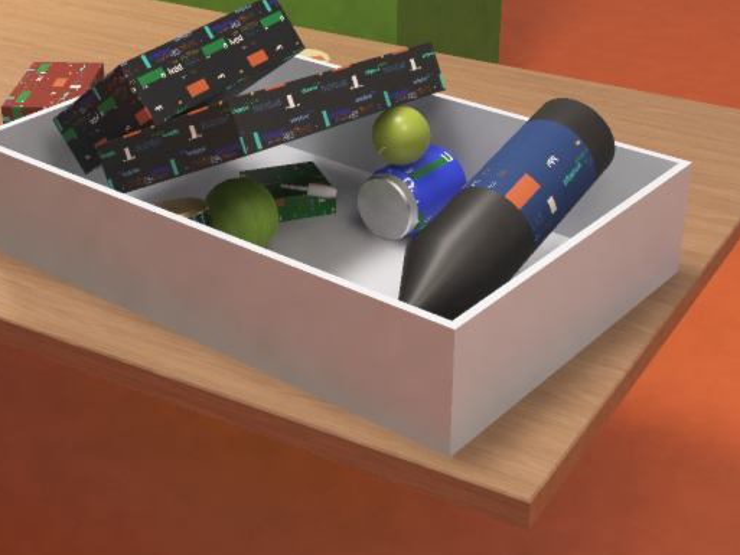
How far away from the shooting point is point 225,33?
4.438 feet

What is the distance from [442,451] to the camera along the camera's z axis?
1.087 meters

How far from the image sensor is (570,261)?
1.153m

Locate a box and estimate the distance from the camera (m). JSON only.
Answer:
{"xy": [269, 118], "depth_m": 1.220}

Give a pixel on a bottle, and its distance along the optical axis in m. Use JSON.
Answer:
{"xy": [507, 209], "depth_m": 1.185}

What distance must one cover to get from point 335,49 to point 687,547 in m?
0.883

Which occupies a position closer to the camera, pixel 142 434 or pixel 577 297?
pixel 577 297

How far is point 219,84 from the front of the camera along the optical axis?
133.1cm

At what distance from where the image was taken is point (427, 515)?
2021mm

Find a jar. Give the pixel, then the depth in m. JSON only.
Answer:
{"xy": [410, 193], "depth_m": 1.370}

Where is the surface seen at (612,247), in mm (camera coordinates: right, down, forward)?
(218, -27, 1214)

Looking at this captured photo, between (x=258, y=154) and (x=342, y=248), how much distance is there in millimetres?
263

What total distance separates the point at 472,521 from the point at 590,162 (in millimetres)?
887

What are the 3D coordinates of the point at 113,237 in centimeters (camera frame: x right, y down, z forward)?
(-24.1, -3.8, 125.6)

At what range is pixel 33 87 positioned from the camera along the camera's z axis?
5.351ft

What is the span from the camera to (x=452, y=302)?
1.148 m

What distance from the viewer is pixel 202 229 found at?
117.1 cm

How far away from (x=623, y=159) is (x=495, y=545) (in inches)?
31.75
